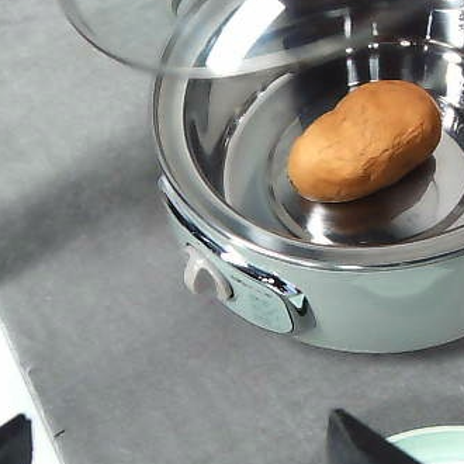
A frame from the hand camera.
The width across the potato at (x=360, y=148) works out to 5.6 cm.
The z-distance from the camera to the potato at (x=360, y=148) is 36.0 cm.
